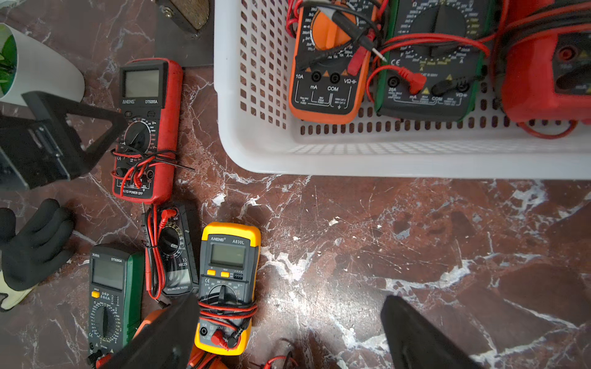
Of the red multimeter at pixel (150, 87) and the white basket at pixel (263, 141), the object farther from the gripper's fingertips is the red multimeter.
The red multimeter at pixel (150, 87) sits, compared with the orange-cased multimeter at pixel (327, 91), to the left in the photo.
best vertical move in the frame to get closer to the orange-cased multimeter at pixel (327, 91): up
